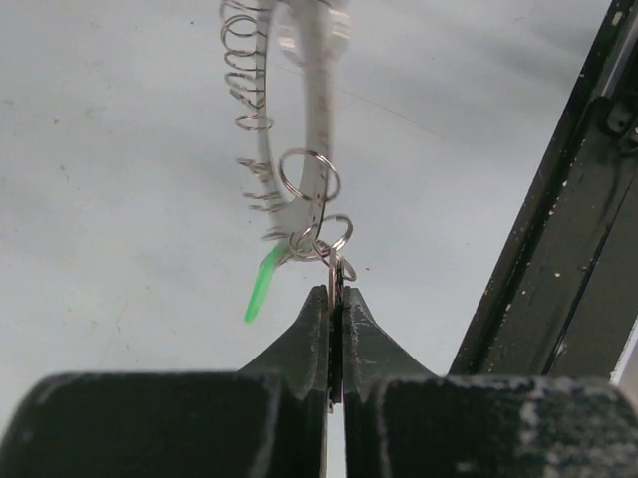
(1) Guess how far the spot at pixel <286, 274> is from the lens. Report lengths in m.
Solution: The camera is 0.419 m from the spot at pixel <286, 274>.
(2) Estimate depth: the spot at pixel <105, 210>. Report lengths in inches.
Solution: That's 16.9 in.
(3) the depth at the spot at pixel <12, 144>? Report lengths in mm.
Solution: I'd estimate 437 mm.
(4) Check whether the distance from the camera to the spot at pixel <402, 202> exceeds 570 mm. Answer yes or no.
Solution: no
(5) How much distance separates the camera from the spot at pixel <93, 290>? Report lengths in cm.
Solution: Its depth is about 42.6 cm.
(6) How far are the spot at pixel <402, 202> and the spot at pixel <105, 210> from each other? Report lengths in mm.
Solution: I get 291 mm.
